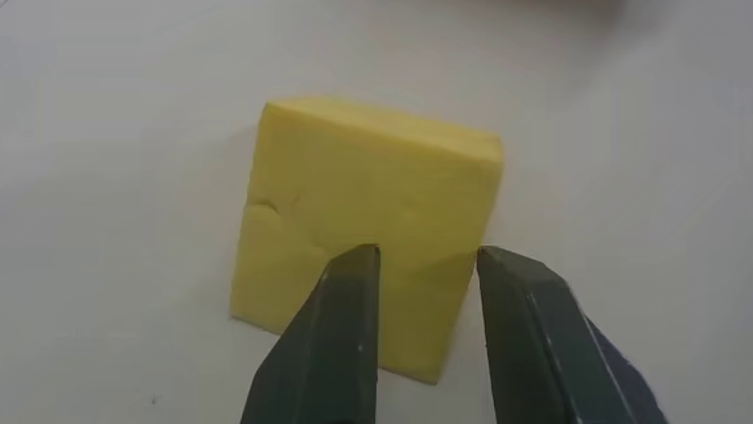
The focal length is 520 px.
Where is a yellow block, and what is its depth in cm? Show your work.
Location: (346, 176)
Edge pixels: (247, 200), (473, 261)
Apparent size = √((473 - 247)² + (261 - 200)²) = 234 px
Real size ≈ 4.7 cm
Distance = focal length × real size / apparent size = 520 × 4.7 / 234 = 10.4 cm
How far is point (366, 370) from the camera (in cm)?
6.4
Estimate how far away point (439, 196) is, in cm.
9.7
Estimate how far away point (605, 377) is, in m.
0.062
